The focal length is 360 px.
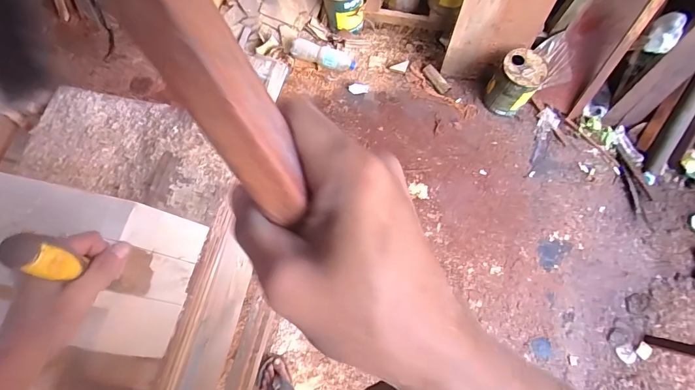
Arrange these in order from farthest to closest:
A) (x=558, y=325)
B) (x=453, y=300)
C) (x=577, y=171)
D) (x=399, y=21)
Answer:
1. (x=399, y=21)
2. (x=577, y=171)
3. (x=558, y=325)
4. (x=453, y=300)

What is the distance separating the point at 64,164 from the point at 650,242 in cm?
176.8

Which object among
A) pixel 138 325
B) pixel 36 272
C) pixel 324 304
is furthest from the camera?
pixel 138 325

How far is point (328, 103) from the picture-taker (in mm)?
1559

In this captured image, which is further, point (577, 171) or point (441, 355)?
point (577, 171)

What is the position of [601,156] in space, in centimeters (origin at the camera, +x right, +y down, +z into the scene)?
(103.1, -15.7, 147.8)

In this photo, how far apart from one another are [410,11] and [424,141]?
0.60 meters

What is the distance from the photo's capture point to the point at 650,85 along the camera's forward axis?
1.43 m

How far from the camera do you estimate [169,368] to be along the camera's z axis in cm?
46.8

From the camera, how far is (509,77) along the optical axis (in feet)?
4.38

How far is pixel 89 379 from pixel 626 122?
1858 mm

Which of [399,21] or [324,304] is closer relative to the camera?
[324,304]

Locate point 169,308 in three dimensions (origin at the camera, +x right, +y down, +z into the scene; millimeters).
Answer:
(-226, 145, 464)

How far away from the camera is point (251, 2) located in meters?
1.60

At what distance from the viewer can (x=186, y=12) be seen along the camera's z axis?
0.334ft

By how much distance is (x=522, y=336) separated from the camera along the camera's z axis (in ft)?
3.99

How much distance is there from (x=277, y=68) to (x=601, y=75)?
1394 mm

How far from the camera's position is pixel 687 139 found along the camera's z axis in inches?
56.51

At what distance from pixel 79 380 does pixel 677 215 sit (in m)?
1.87

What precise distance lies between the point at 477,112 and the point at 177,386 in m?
1.42

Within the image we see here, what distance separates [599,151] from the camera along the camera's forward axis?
1480 mm

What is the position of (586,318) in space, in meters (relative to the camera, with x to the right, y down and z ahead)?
(0.815, 0.422, 1.246)
